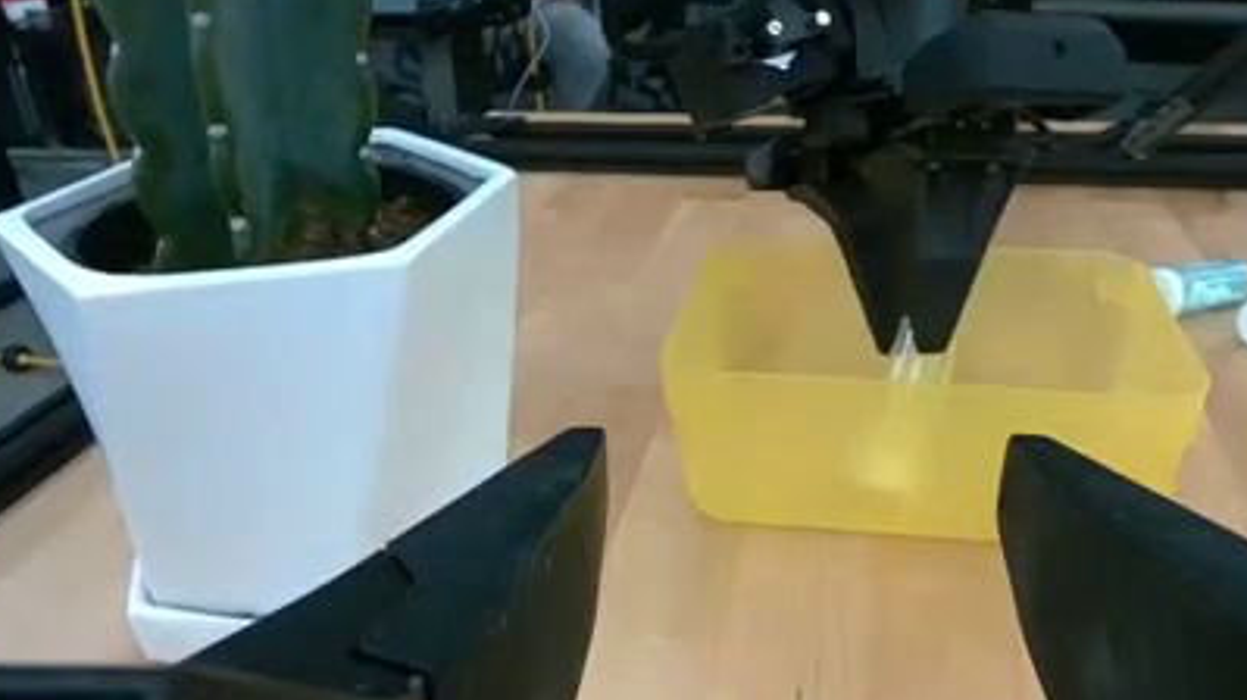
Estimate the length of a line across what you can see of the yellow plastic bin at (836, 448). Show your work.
Physical size: about 17.8 cm
Edges: (666, 385), (1200, 401)
Size in the image = sqrt((1200 - 666)^2 + (401 - 385)^2) = 534 px
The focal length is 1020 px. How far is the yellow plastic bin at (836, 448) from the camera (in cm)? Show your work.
Depth = focal length * physical size / size in the image = 1020 * 17.8 / 534 = 34.0 cm
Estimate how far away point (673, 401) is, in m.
0.358
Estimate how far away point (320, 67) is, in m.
0.271
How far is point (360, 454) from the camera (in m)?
0.280
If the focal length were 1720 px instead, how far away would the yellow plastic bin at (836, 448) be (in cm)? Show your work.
Depth = focal length * physical size / size in the image = 1720 * 17.8 / 534 = 57.3 cm
